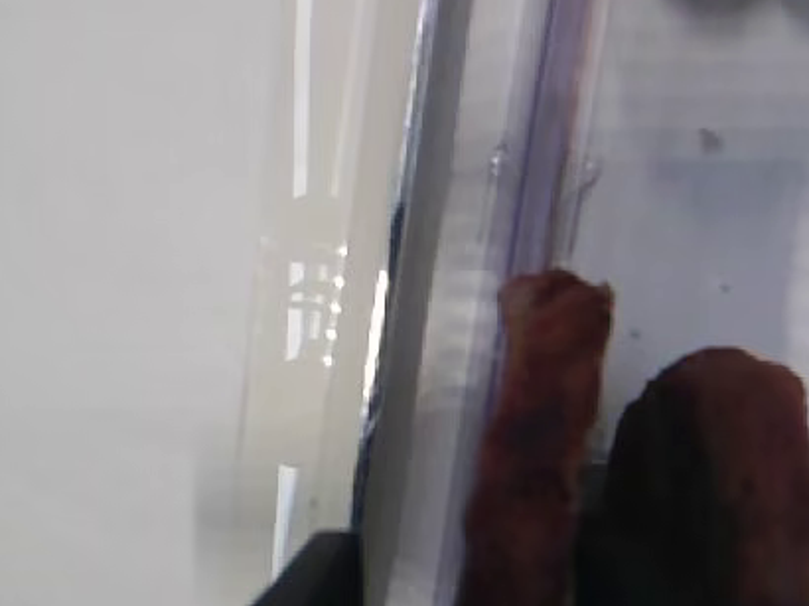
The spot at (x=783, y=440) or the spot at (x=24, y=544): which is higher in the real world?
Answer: the spot at (x=783, y=440)
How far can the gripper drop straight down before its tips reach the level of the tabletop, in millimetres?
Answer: 76 mm
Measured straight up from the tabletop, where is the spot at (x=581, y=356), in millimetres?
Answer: 79 mm
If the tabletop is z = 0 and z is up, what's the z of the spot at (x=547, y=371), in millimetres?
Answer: 80 mm
